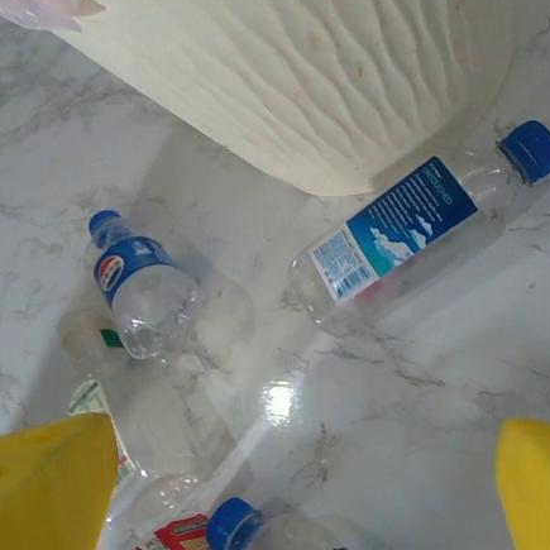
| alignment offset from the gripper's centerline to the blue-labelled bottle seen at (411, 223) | 5.5 centimeters right; 2.5 centimeters down |
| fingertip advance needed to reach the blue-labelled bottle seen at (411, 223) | 17.6 centimeters |
